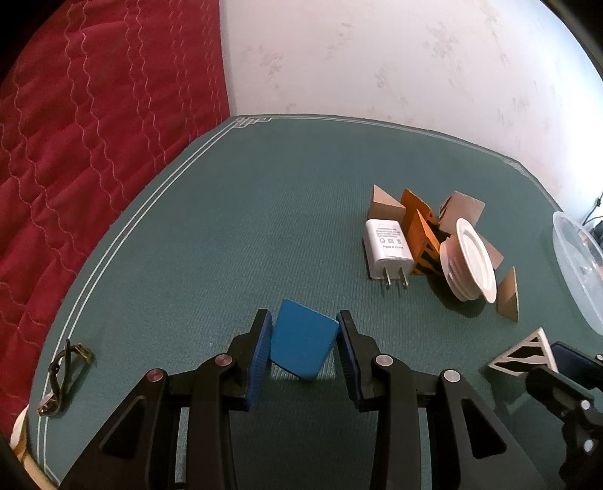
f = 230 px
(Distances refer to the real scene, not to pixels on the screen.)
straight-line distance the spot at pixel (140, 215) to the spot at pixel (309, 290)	217mm
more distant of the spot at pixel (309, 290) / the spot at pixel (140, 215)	the spot at pixel (140, 215)
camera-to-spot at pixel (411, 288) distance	154mm
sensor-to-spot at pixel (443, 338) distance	126mm
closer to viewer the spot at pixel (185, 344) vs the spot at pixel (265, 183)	the spot at pixel (185, 344)
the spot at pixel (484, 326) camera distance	127mm
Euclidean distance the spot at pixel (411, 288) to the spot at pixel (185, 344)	160mm
